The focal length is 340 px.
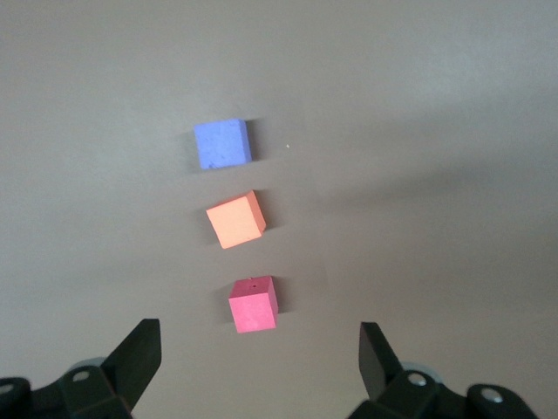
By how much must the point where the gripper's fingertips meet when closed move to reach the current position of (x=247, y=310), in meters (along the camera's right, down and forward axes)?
(-0.041, 0.082, 0.337)

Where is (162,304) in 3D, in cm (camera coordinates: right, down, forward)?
(-20.1, 15.3, 56.7)

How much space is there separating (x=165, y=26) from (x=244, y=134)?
0.617 feet

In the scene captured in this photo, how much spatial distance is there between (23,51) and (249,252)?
17.20 inches

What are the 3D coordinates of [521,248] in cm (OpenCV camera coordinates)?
(37.2, 5.4, 51.9)

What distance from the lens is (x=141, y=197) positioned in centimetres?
52.6

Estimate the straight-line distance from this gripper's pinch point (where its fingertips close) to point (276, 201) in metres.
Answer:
0.364

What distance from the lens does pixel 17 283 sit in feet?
1.864

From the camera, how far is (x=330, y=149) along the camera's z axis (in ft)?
1.632

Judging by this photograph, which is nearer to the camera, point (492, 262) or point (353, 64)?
point (353, 64)

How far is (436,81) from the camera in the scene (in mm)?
469

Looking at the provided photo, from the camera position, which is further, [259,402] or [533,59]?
[259,402]

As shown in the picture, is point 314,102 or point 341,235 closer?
point 314,102

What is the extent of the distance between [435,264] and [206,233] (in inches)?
14.40

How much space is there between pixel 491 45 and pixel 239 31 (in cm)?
34.5

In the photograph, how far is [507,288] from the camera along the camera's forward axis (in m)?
0.535

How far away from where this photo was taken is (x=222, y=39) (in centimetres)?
46.7

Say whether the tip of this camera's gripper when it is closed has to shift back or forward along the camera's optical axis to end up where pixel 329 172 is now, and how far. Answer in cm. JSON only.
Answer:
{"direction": "forward", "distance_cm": 34.1}

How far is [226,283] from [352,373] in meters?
0.270

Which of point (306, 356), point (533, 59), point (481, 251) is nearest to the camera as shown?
point (533, 59)

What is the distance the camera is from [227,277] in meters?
0.552

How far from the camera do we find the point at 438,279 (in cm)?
53.6

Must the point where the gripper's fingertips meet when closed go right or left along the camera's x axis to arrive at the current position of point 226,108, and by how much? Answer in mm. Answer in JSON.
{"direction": "left", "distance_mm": 70}

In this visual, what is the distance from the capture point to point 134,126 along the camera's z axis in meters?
0.500

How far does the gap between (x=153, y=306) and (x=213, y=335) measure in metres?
0.112

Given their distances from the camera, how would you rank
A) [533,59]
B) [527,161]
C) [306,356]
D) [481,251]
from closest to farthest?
[533,59], [527,161], [481,251], [306,356]

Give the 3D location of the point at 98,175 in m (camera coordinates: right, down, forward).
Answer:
(-0.284, -0.058, 0.520)
